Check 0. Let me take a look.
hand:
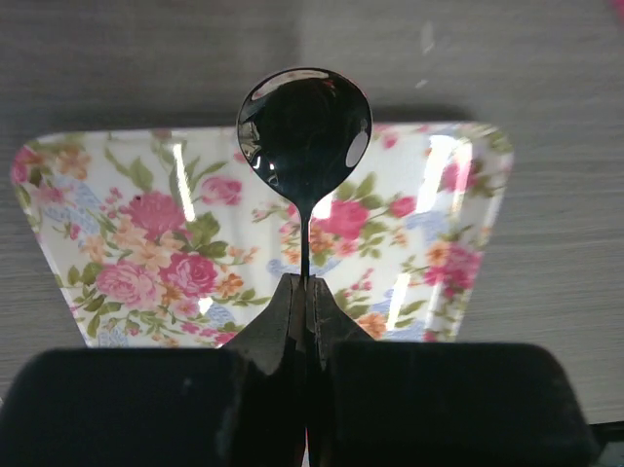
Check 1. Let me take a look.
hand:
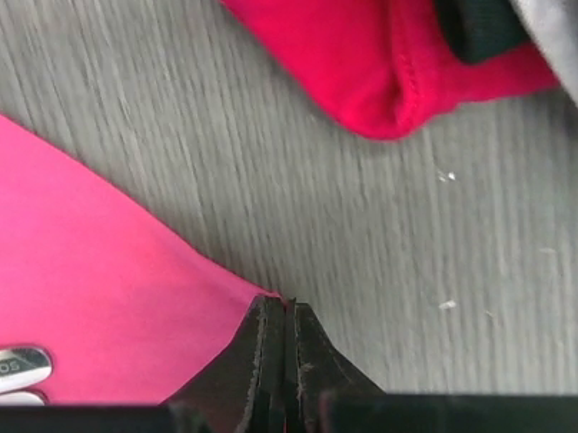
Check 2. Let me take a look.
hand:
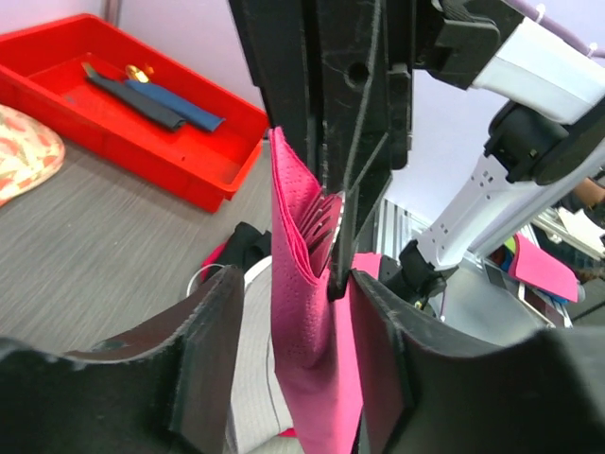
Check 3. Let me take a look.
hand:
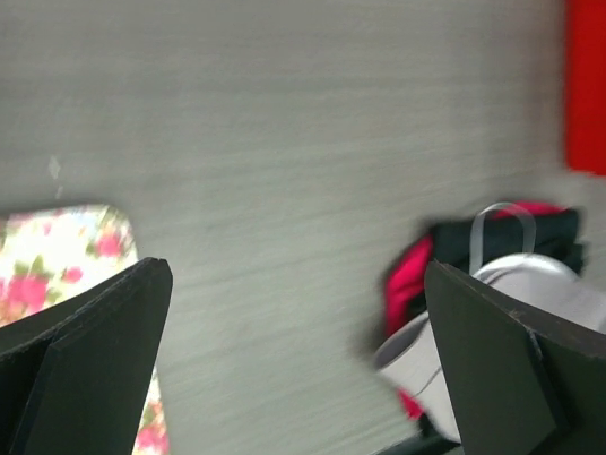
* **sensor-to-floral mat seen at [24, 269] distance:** 30.8 cm
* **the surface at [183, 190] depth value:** 35.4 cm
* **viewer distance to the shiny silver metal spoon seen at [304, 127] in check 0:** 11.2 cm
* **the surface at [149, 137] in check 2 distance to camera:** 68.7 cm
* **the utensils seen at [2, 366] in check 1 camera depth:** 16.8 cm
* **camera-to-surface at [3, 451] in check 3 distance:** 6.9 cm
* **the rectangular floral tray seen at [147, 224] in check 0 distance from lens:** 18.3 cm
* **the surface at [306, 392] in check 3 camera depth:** 43.4 cm
